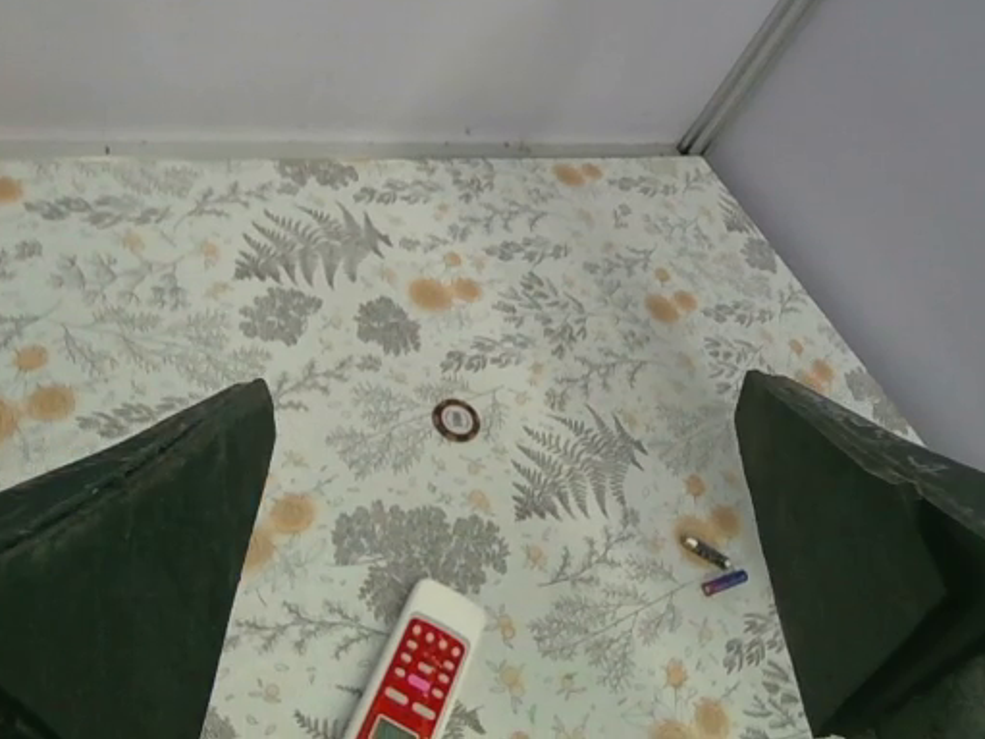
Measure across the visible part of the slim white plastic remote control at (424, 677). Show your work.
True size: about 5.3 cm
Endpoints: (379, 656), (456, 692)
Apparent size = sqrt((456 - 379)^2 + (692 - 656)^2) = 85 px
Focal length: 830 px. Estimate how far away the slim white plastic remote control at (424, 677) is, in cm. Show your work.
Depth = focal length * true size / apparent size = 830 * 5.3 / 85 = 51.8 cm
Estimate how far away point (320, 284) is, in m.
0.711
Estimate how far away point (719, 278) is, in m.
0.958
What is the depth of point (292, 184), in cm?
77.9
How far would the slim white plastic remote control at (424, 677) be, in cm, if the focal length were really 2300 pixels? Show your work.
Depth = focal length * true size / apparent size = 2300 * 5.3 / 85 = 143.4 cm
